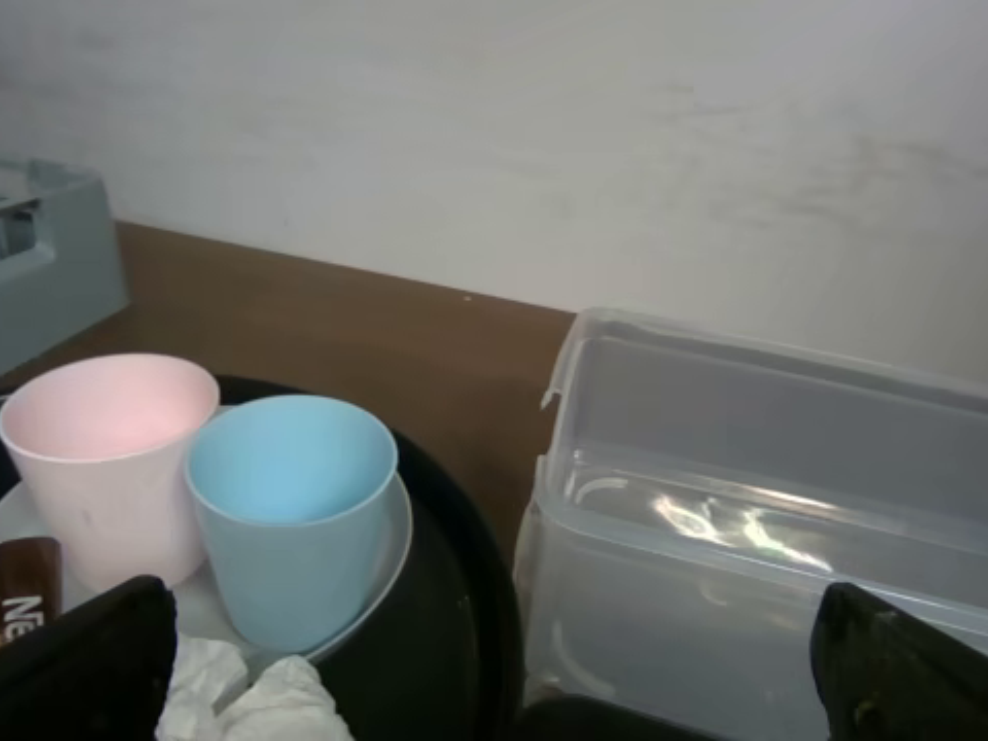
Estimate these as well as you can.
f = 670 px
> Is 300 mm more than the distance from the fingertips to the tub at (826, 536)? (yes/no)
no
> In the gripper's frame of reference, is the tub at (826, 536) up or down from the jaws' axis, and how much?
182 mm down
